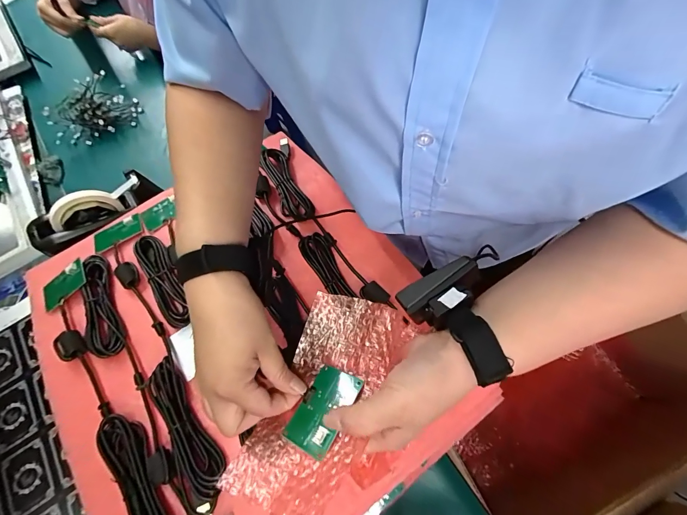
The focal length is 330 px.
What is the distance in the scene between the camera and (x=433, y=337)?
271 mm

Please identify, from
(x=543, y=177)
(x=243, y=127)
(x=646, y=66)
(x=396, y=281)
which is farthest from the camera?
(x=396, y=281)

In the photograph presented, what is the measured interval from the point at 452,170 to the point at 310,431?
0.232 m

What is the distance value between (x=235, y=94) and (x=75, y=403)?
0.379 metres

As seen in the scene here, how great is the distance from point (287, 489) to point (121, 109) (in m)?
0.809

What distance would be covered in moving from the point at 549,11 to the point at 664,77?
53mm

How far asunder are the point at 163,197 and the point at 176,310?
19.9 centimetres

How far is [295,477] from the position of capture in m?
0.254

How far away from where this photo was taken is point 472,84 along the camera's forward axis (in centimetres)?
16.9

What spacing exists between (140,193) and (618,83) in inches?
23.49

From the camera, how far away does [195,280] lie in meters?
0.274

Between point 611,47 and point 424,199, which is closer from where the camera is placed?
point 611,47

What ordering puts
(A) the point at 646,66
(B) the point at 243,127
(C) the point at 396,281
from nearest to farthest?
1. (A) the point at 646,66
2. (B) the point at 243,127
3. (C) the point at 396,281

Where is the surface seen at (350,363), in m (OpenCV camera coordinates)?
(0.007, 0.098, 0.304)

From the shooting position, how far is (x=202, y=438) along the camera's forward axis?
35.1 centimetres

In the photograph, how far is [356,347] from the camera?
310 millimetres

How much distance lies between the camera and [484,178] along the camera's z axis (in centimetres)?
22.0

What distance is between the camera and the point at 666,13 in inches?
4.79

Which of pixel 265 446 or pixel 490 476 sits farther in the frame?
pixel 490 476

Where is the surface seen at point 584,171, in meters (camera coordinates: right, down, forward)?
(0.138, -0.049, 0.189)

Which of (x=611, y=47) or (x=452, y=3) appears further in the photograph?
(x=452, y=3)

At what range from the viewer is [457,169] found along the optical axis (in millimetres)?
214

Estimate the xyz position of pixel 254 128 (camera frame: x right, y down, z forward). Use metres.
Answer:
(-0.092, -0.134, 0.342)
